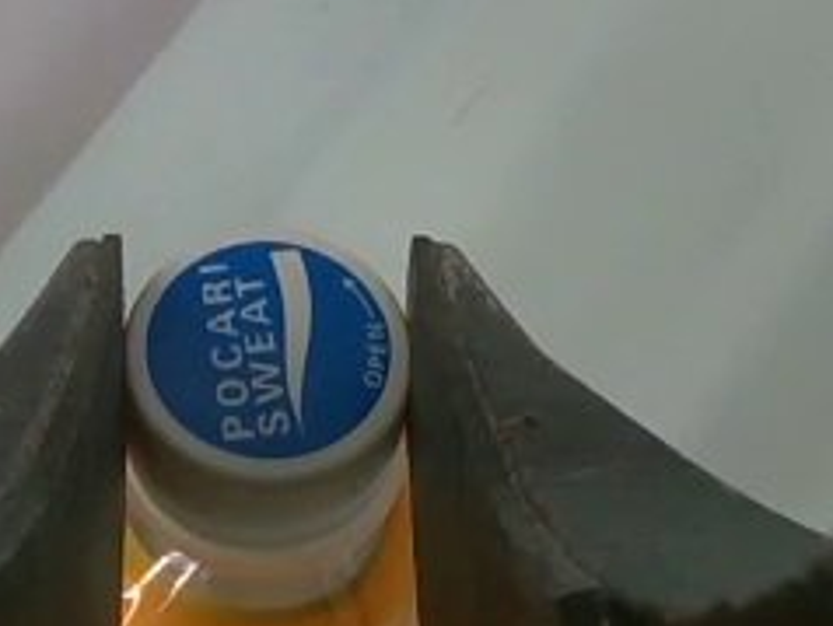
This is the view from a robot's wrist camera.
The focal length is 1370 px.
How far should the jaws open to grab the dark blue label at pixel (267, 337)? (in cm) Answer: It measures about 1.9 cm.
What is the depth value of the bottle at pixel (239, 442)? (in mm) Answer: I'd say 116 mm.
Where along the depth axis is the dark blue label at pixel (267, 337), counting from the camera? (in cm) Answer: About 12.2 cm from the camera.
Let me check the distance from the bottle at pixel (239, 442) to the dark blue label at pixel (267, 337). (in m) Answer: Around 0.010 m, point to point.
